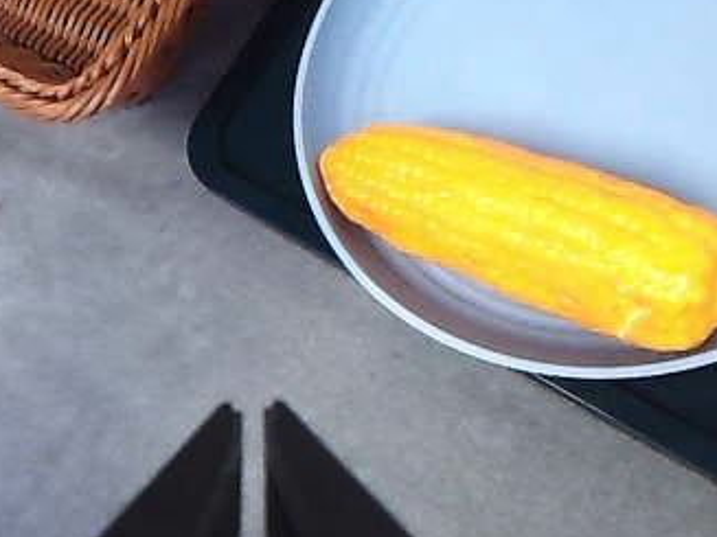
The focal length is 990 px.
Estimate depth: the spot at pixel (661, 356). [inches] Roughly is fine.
12in
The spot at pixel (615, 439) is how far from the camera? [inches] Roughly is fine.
13in
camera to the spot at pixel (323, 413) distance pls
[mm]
346mm
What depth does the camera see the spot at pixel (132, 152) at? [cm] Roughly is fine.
40cm
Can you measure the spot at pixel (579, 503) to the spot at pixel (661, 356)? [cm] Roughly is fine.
5cm
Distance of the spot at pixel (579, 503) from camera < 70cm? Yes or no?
Yes
